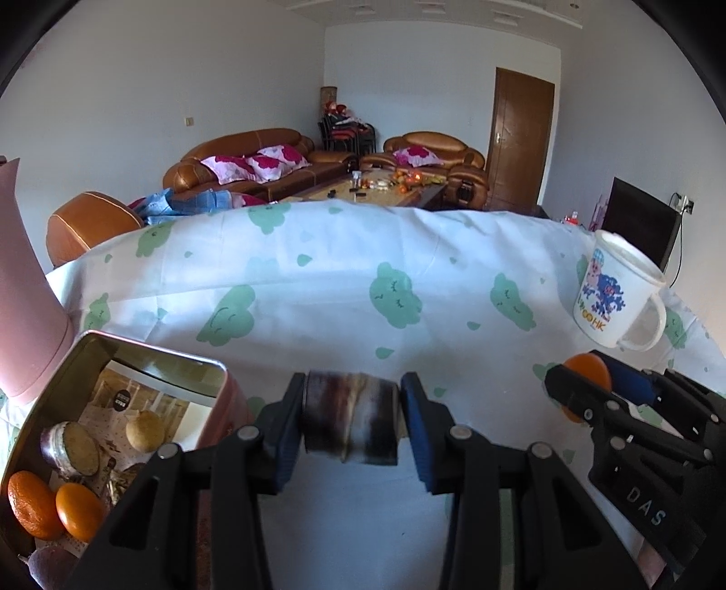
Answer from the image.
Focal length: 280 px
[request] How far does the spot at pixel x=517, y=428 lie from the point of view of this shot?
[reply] 14.7 cm
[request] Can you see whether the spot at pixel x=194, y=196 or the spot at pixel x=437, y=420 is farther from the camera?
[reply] the spot at pixel x=194, y=196
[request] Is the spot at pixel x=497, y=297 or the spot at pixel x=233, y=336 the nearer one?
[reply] the spot at pixel x=233, y=336
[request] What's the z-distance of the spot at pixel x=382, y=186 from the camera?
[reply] 175.7 cm
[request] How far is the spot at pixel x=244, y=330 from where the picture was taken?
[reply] 21.5 cm
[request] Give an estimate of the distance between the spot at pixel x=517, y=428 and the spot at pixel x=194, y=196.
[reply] 156.9 cm
